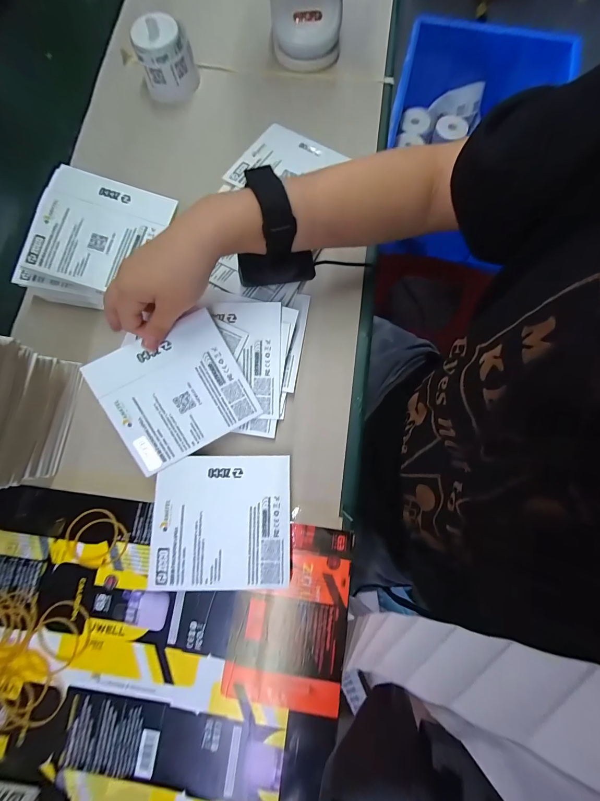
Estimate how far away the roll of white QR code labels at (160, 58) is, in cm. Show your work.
Endpoints: (149, 12), (182, 103)
True size ≈ 11.8 cm
Size in the image = √((182 − 149)² + (103 − 12)²) = 97 px
Focal length ≈ 310 px
Depth = focal length × true size ÷ size in the image = 310 × 11.8 ÷ 97 = 37.7 cm
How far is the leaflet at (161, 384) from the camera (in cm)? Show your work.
Endpoints: (111, 423), (232, 355)
True size ≈ 12.6 cm
Size in the image = √((232 − 111)² + (423 − 355)²) = 139 px
Depth = focal length × true size ÷ size in the image = 310 × 12.6 ÷ 139 = 28.1 cm
